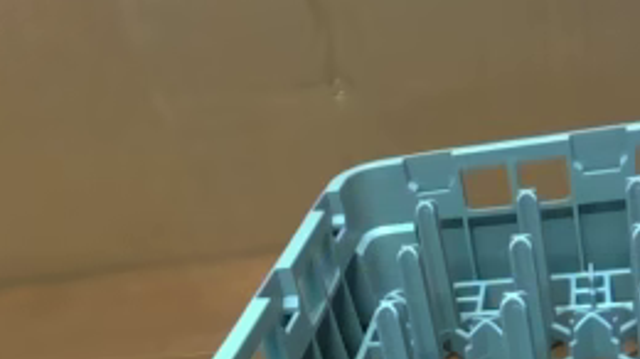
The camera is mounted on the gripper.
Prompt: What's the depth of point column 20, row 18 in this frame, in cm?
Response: 64.4 cm or so.

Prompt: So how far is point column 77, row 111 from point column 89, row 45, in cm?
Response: 5.9 cm

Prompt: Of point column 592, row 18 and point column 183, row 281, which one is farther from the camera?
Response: My answer is point column 183, row 281.

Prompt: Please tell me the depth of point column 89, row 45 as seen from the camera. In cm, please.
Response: That's 63.8 cm.

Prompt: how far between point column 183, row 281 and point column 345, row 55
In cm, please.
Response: Best guess: 22.6 cm.

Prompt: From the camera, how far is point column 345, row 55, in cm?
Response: The camera is 59.6 cm from point column 345, row 55.

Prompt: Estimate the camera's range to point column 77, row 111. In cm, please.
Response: Somewhere near 66.4 cm.

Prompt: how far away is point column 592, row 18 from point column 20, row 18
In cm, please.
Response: 42.8 cm or so.

